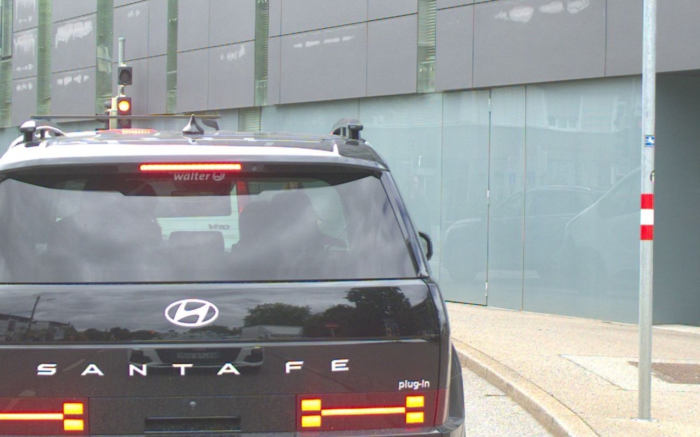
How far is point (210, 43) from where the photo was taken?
3249 centimetres

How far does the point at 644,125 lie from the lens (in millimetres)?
20968

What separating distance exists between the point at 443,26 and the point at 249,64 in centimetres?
648

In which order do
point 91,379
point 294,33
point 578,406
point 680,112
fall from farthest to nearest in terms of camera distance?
point 294,33 → point 680,112 → point 578,406 → point 91,379

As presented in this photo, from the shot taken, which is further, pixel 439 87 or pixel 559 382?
pixel 439 87

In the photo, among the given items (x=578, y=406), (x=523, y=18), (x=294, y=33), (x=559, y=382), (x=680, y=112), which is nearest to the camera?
(x=578, y=406)

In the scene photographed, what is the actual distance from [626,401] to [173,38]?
22.9 meters

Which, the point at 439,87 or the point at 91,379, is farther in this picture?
the point at 439,87

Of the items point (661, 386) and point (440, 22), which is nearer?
point (661, 386)

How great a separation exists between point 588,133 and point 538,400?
32.2 feet

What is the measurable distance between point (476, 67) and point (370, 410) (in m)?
18.3

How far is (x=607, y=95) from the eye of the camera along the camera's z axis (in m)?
21.5

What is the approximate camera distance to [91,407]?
572 cm

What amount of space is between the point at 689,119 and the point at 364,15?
24.5 ft

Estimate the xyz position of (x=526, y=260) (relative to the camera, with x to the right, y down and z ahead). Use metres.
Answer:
(2.19, 0.52, 23.17)

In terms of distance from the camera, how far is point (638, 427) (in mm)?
11010

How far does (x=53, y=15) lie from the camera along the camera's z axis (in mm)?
40822

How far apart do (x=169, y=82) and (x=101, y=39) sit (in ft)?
13.5

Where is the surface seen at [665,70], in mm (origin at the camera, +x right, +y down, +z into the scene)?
(3428, -1598, 20265)

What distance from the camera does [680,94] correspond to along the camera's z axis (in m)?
20.8

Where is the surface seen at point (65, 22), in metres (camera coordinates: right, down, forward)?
(-6.25, -4.29, 40.85)

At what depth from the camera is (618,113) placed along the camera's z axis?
21.5m

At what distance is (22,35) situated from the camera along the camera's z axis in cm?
4357
